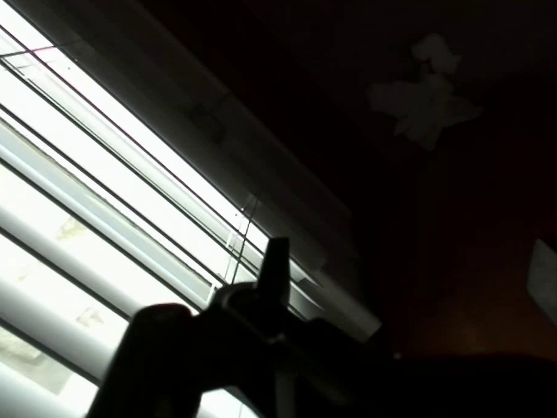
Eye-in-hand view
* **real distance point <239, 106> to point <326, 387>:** 945 millimetres
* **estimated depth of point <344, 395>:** 78 millimetres
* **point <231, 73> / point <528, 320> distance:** 744 millimetres
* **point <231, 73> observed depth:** 977 millimetres
